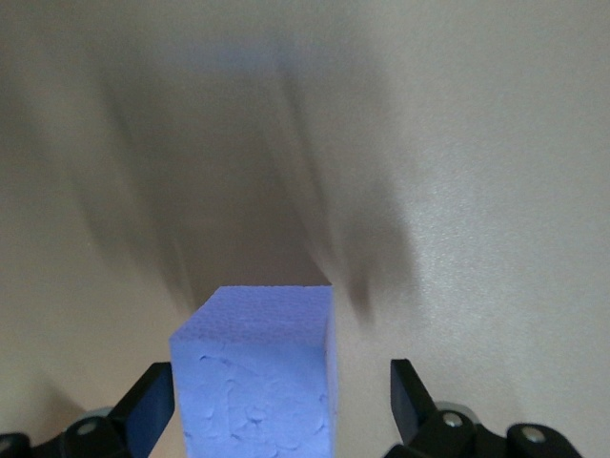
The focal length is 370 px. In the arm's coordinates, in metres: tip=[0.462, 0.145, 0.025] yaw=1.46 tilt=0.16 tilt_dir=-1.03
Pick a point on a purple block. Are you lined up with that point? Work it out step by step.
Purple block: at (257, 372)
Where the gripper would land: (282, 364)
Offset right in the picture ~ -0.003 m
Offset up in the picture ~ 0.016 m, after correcting for the viewing angle (in raw pixels, the point is below the landing spot)
Picture right, in the arm's axes = (cos(yaw), sin(yaw)) = (cos(1.46), sin(1.46)) = (0.111, 0.994)
Picture up, in the arm's axes = (-sin(yaw), cos(yaw)) = (-0.994, 0.111)
Move = offset right * picture right + offset up * picture up = -0.003 * (0.111, 0.994) + 0.016 * (-0.994, 0.111) = (-0.016, -0.001) m
Goal = tip + move = (0.462, 0.145) + (-0.016, -0.001) = (0.446, 0.144) m
Length of the move = sqrt((-0.016)**2 + (-0.001)**2) = 0.016 m
Lined up (within 0.02 m)? 0.016 < 0.02, so yes
